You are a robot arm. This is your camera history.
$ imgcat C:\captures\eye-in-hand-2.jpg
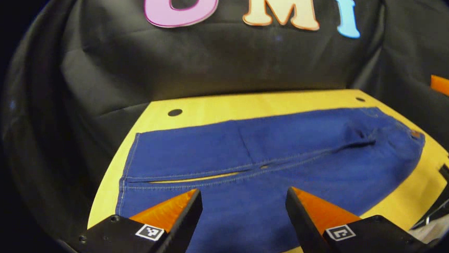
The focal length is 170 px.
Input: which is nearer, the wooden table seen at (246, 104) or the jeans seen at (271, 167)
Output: For the wooden table seen at (246, 104) versus the jeans seen at (271, 167), closer to the camera is the jeans.
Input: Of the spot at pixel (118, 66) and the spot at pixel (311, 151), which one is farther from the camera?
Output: Between the spot at pixel (311, 151) and the spot at pixel (118, 66), the object deeper in the scene is the spot at pixel (118, 66).
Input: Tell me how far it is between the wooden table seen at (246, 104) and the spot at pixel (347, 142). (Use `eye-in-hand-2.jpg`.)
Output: The distance of the wooden table seen at (246, 104) from the spot at pixel (347, 142) is about 38.8 cm.
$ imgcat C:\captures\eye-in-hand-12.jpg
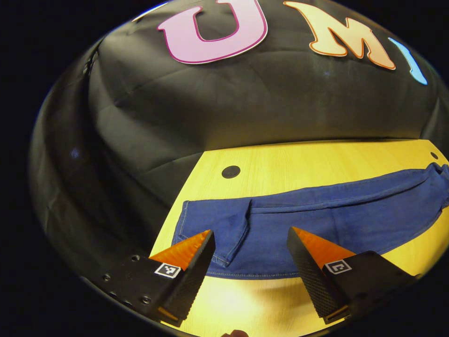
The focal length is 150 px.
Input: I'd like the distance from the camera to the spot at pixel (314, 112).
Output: The distance between the camera and the spot at pixel (314, 112) comes out to 31.5 cm.
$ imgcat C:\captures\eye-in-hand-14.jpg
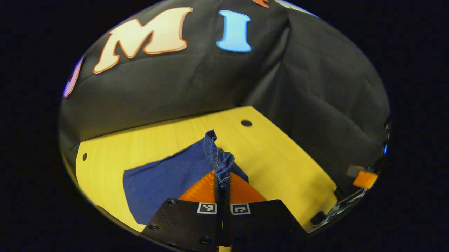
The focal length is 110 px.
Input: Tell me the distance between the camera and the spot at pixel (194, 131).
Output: The distance from the camera to the spot at pixel (194, 131) is 39.2 cm.
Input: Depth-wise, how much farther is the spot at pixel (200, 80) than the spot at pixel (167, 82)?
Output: Subtracting the depth of the spot at pixel (167, 82) from that of the spot at pixel (200, 80) gives 4.5 cm.
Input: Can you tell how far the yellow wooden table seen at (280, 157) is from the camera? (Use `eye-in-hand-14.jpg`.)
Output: From the lens, the yellow wooden table seen at (280, 157) is about 32.0 cm away.
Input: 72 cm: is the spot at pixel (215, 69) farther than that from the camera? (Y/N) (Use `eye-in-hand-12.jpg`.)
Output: N.
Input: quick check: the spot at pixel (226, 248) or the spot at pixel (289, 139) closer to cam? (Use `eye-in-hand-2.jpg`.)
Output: Out of the spot at pixel (226, 248) and the spot at pixel (289, 139), closest to the camera is the spot at pixel (226, 248).
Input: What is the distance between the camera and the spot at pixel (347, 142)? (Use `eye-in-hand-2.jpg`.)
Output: The z-distance from the camera to the spot at pixel (347, 142) is 33.5 cm.
